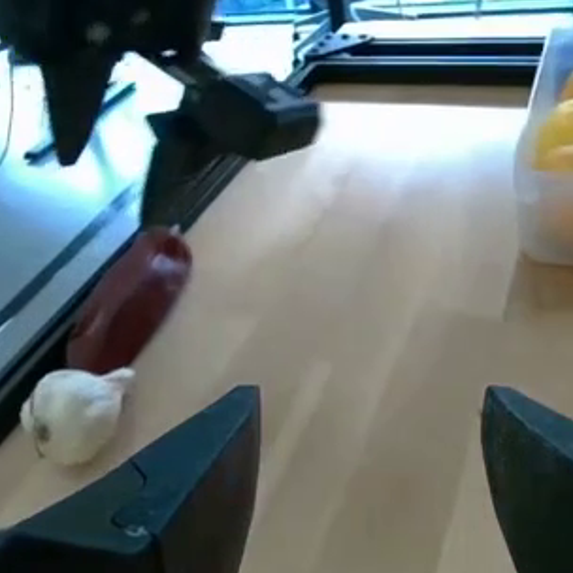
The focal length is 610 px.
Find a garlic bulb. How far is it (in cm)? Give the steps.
Location: (76, 402)
Opposite edges: (21, 419), (117, 416)
Size in the image = sqrt((117 - 21)**2 + (419 - 416)**2) = 96 px
Real size ~ 4.7 cm
Depth = focal length * real size / size in the image = 610 * 4.7 / 96 = 29.9 cm
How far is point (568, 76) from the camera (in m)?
0.485
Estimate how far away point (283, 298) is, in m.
0.393
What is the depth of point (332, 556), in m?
0.262
